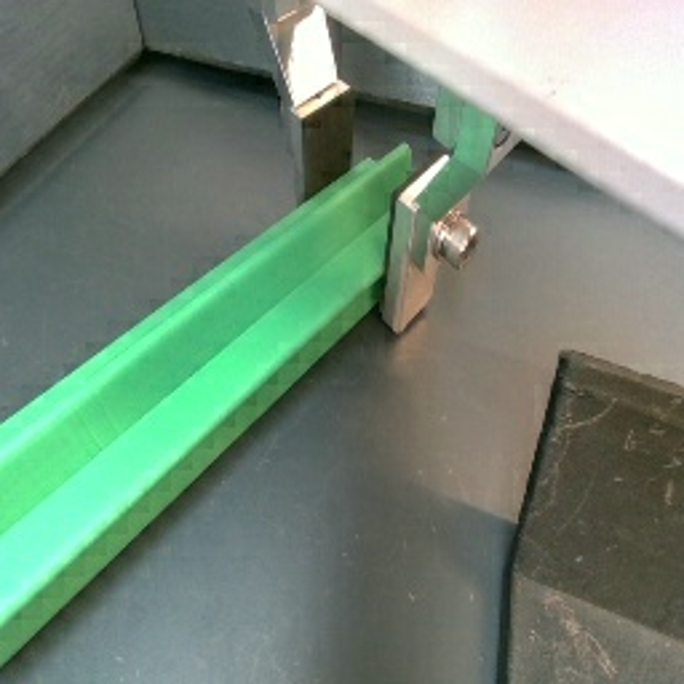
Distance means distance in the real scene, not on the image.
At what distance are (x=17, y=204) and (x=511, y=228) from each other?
203mm

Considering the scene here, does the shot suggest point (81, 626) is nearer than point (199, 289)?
Yes

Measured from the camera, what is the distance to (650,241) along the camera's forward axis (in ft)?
0.555

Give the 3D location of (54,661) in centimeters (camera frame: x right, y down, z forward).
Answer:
(-6.3, 5.3, 9.3)

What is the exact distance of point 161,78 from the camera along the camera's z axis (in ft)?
0.741

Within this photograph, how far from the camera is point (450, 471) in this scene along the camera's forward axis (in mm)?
118

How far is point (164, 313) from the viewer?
0.115 m

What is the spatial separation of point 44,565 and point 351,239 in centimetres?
11.2

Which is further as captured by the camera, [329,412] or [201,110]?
[201,110]

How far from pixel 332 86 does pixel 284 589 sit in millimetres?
123

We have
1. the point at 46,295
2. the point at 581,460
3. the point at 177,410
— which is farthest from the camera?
the point at 46,295

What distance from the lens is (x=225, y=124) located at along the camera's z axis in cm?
20.5

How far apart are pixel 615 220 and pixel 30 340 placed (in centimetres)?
22.6

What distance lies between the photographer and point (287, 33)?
133mm

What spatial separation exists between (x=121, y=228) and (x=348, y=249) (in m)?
0.092

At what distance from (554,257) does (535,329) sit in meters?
0.033

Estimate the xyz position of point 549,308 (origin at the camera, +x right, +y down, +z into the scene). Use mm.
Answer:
(77, -10, 149)

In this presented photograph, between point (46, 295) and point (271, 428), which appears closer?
point (271, 428)

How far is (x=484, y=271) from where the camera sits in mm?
158

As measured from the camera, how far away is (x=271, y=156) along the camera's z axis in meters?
0.192

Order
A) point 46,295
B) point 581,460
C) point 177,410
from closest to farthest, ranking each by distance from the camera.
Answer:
point 581,460
point 177,410
point 46,295

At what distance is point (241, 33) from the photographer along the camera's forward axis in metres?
0.213

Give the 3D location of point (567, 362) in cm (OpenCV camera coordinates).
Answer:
(5.1, 0.3, 9.1)
